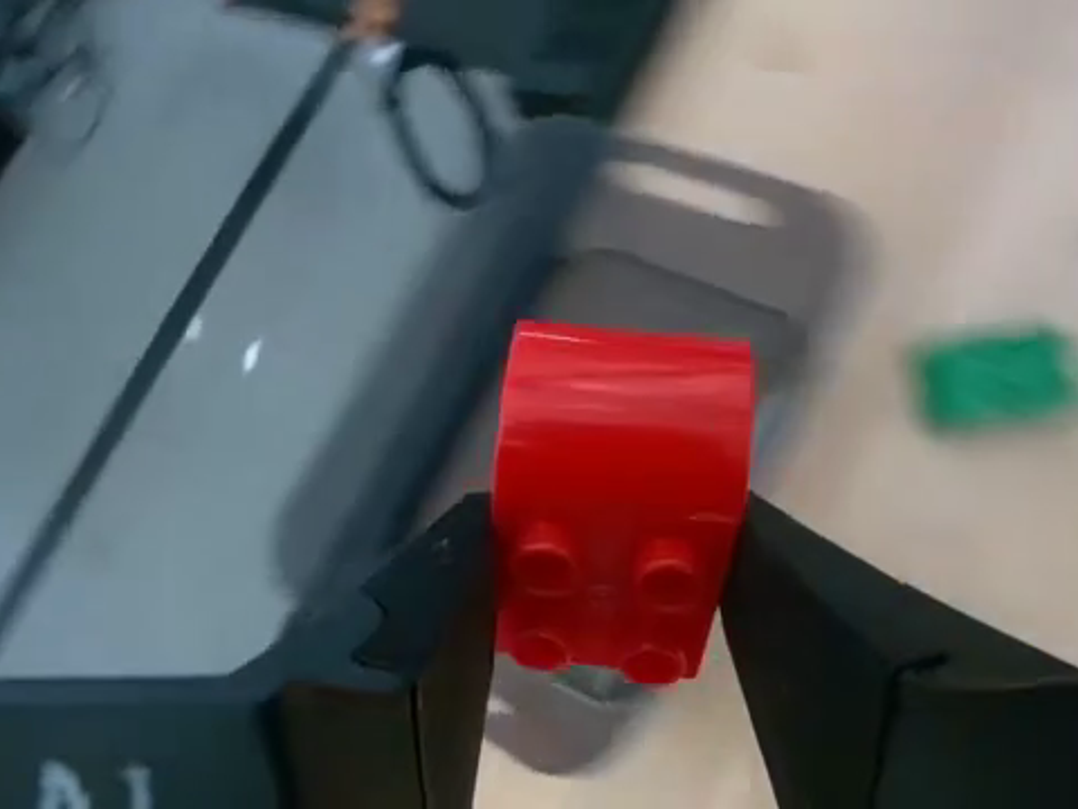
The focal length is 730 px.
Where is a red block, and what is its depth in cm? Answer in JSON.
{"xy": [623, 500], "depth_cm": 9.0}
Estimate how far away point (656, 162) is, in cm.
25.5
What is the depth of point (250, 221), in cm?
151.6
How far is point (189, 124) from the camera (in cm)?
169.0
